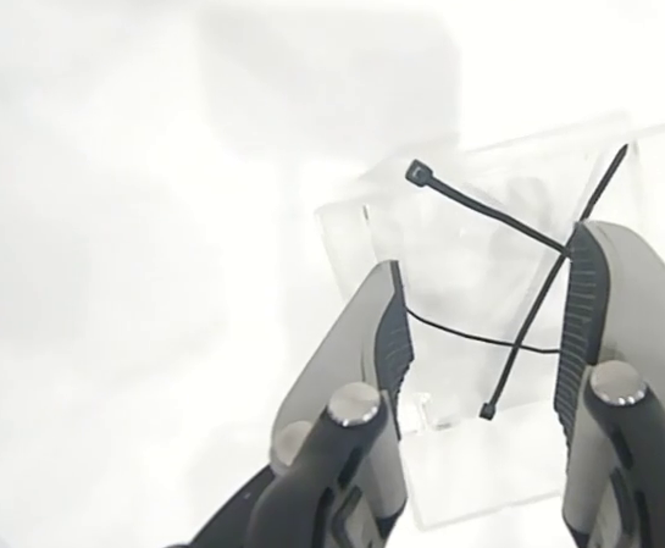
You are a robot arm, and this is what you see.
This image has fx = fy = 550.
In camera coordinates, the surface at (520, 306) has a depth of 171 millimeters.
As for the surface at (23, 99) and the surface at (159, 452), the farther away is the surface at (159, 452).
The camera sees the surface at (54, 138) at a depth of 184 millimeters.
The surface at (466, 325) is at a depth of 176 millimeters.
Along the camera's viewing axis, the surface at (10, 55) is 179 millimeters out.
